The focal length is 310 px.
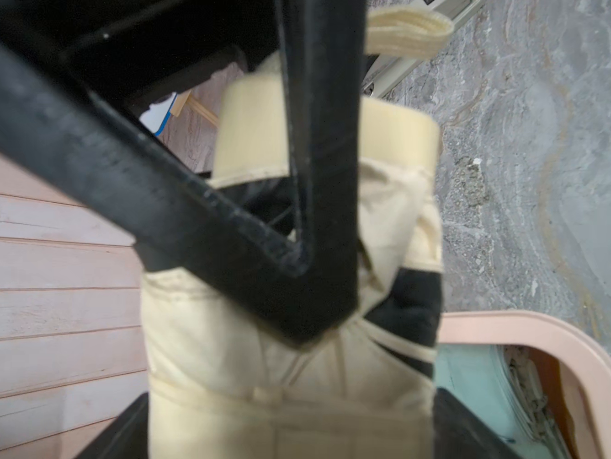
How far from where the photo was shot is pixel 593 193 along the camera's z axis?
0.241m

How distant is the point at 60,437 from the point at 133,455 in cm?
56.8

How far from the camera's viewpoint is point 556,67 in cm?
26.3

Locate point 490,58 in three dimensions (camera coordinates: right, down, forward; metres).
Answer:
(0.172, -0.149, 0.294)

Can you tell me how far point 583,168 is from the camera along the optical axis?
24.6 centimetres

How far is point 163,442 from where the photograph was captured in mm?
63

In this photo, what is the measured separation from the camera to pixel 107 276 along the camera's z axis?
1.807 ft

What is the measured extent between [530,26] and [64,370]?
72.3cm

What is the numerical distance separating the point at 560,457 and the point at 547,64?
281 millimetres

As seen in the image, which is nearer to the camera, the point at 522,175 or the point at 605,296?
the point at 605,296

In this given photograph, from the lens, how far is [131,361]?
0.553m

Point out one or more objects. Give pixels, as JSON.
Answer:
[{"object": "cream cap-shaped handle", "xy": [398, 137]}]

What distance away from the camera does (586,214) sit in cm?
24.2

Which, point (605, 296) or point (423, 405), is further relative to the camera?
point (605, 296)

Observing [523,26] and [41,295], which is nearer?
[523,26]

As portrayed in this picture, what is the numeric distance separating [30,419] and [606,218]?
0.711 m

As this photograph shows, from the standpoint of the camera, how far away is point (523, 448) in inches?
8.09

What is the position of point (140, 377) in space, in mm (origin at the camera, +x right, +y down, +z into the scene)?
(-306, 256, 559)
